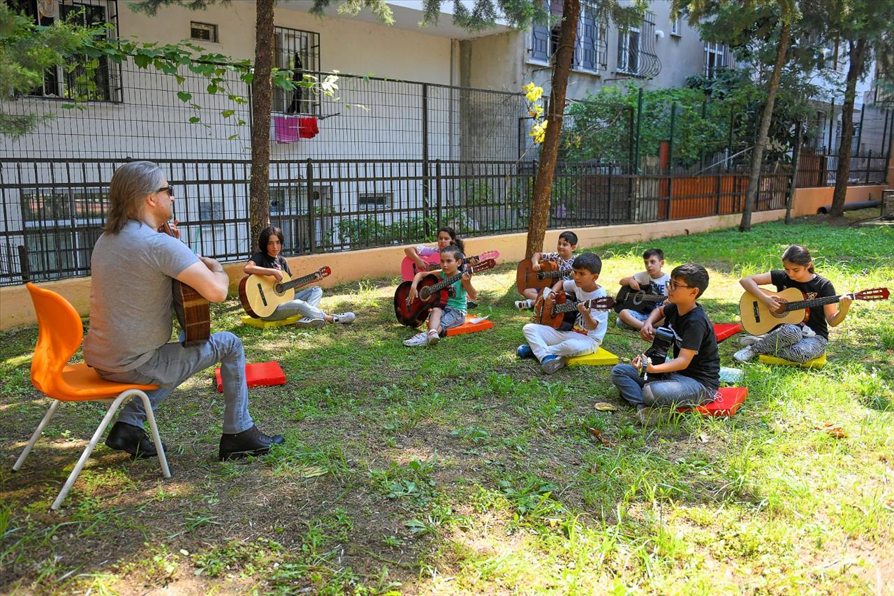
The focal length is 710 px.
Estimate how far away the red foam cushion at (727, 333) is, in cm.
712.9
